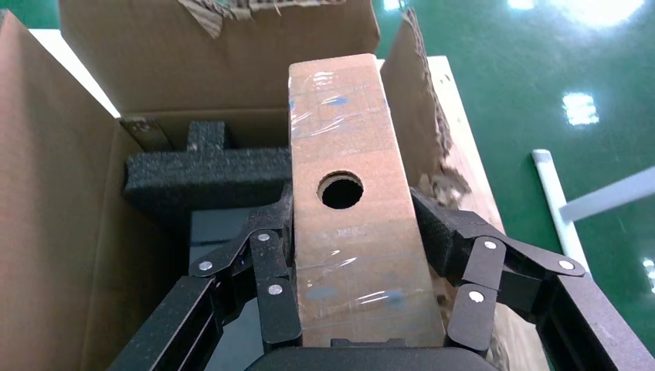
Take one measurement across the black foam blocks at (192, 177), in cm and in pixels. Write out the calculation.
True size ≈ 17.2 cm
Edges: (129, 201), (273, 147)
Size in pixels = sqrt((273 - 129)^2 + (201 - 147)^2) = 154 px
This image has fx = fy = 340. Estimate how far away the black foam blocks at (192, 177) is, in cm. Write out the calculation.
Distance = focal length * true size / size in pixels = 340 * 17.2 / 154 = 38.0 cm
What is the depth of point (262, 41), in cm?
30.1
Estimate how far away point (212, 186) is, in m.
0.372
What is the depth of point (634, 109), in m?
1.460
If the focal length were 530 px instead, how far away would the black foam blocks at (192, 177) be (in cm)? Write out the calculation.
Distance = focal length * true size / size in pixels = 530 * 17.2 / 154 = 59.2 cm
